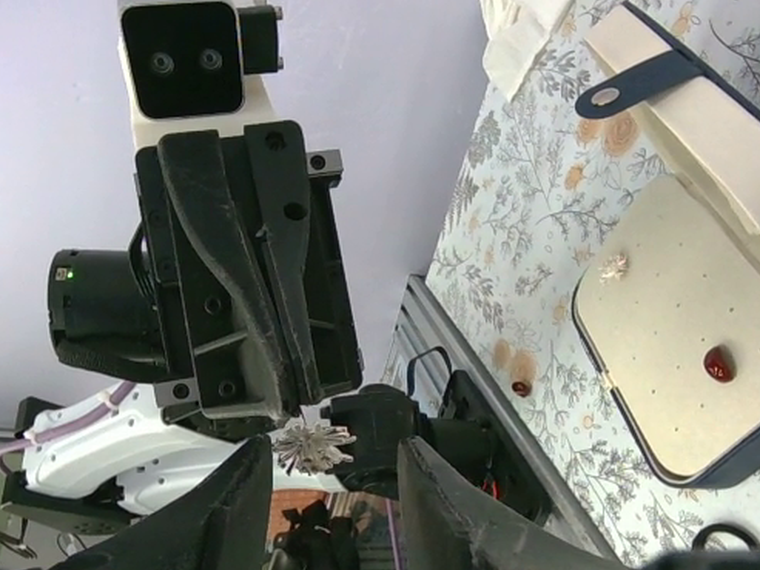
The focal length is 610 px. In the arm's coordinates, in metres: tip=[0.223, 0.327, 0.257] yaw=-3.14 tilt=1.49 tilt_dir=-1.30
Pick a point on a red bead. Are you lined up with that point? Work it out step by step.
Red bead: at (719, 364)
Spot straight below the gripper: (335, 447)
Offset right in the picture ≈ -0.061 m (measured in the arm's xy plane; from this camera angle, the point appears right of the landing spot)
Offset up in the picture ≈ 0.075 m
Picture right, in the arm's axes = (cos(yaw), sin(yaw)) = (cos(-3.14), sin(-3.14)) = (-1.000, -0.002)
Picture up, in the arm's axes = (-sin(yaw), cos(yaw)) = (0.002, -1.000)
Move = offset right × picture right + offset up × picture up = -0.061 × (-1.000, -0.002) + 0.075 × (0.002, -1.000) = (0.061, -0.075) m
Target = tip + move = (0.223, 0.327) + (0.061, -0.075) = (0.284, 0.252) m
Length of the move = √(0.061² + (-0.075)²) = 0.097 m
Lined up (within 0.02 m)? 0.097 ≥ 0.02, so no
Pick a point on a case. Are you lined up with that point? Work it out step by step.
Case: at (722, 248)
Spot straight below the gripper: (335, 447)
Offset right in the picture ≈ -0.045 m (measured in the arm's xy plane; from this camera angle, the point appears right of the landing spot)
Offset up in the picture ≈ 0.131 m
Picture right, in the arm's axes = (cos(yaw), sin(yaw)) = (cos(-3.14), sin(-3.14)) = (-1.000, -0.002)
Picture up, in the arm's axes = (-sin(yaw), cos(yaw)) = (0.002, -1.000)
Move = offset right × picture right + offset up × picture up = -0.045 × (-1.000, -0.002) + 0.131 × (0.002, -1.000) = (0.045, -0.131) m
Target = tip + move = (0.223, 0.327) + (0.045, -0.131) = (0.268, 0.196) m
Length of the move = √(0.045² + (-0.131)²) = 0.139 m
Lined up (within 0.02 m)? 0.139 ≥ 0.02, so no
